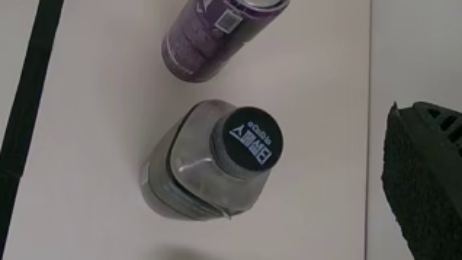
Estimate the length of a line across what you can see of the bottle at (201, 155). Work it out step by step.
True size: about 7.2 cm
Endpoints: (165, 136), (262, 189)
Size in the image = sqrt((262 - 165)^2 + (189 - 136)^2) = 111 px
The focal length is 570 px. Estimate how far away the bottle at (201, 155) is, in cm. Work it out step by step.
Distance = focal length * true size / size in the image = 570 * 7.2 / 111 = 37.0 cm
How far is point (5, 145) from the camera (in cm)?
43.1
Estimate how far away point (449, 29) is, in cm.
47.3
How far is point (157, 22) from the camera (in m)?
0.51
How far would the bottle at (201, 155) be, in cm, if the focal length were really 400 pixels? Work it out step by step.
Distance = focal length * true size / size in the image = 400 * 7.2 / 111 = 25.9 cm
